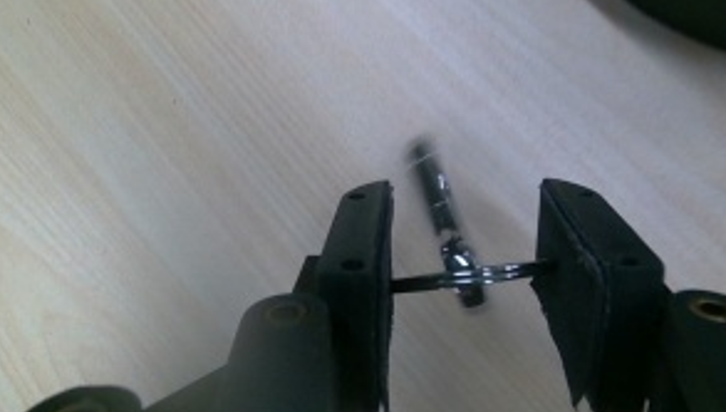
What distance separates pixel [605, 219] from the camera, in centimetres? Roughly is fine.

8 centimeters.

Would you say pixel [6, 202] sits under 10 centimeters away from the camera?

No.

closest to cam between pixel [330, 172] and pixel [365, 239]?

Pixel [365, 239].

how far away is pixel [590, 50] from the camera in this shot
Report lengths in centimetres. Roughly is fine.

14 centimeters.

